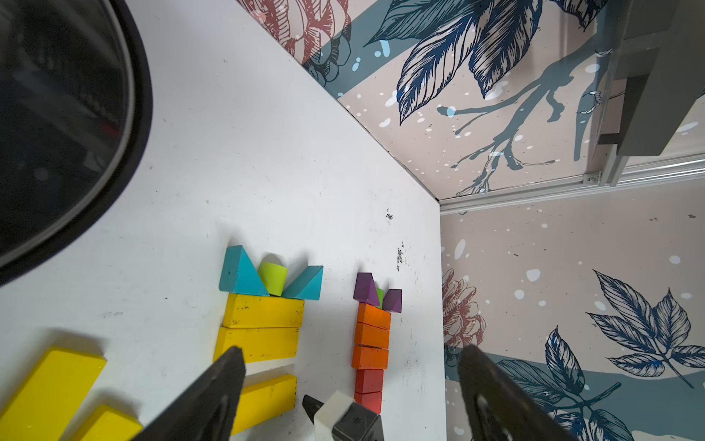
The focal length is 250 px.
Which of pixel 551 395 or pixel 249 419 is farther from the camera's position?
pixel 551 395

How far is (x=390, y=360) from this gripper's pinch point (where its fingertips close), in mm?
442

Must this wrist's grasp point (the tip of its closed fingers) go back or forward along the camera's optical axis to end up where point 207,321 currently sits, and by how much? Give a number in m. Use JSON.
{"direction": "forward", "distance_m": 0.136}

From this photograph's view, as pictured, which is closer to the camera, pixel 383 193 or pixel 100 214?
pixel 100 214

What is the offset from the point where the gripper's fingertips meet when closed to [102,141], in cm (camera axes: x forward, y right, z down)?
(0.7, -10.3, -7.9)

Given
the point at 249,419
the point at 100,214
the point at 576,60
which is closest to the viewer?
the point at 100,214

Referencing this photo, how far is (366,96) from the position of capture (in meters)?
0.473

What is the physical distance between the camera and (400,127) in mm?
550

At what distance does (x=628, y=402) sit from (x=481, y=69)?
2.254 feet

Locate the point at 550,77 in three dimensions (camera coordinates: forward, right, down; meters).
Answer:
(0.418, 0.337, -0.219)

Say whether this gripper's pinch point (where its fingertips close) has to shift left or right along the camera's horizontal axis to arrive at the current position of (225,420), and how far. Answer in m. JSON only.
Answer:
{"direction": "left", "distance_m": 0.042}

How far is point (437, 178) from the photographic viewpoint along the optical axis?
751 millimetres

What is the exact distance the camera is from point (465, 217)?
0.838m

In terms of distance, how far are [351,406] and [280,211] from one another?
20.9 centimetres

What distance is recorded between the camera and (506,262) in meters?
0.723

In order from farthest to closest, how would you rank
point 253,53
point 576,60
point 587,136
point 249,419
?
point 587,136 > point 576,60 > point 253,53 > point 249,419

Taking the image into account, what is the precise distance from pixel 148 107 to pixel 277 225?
0.203 meters

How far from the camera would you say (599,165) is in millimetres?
615

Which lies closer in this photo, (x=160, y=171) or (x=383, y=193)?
(x=160, y=171)

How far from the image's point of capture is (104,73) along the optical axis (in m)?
0.110

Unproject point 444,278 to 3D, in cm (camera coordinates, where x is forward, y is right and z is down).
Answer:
(82.4, 31.2, 19.4)

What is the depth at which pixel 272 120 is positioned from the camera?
0.322 meters

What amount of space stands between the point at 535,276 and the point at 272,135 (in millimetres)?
738

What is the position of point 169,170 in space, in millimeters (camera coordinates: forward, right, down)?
(222, -163, -38)

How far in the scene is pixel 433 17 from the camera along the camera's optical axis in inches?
13.56

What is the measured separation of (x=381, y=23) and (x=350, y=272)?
35.2cm

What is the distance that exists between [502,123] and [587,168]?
0.313m
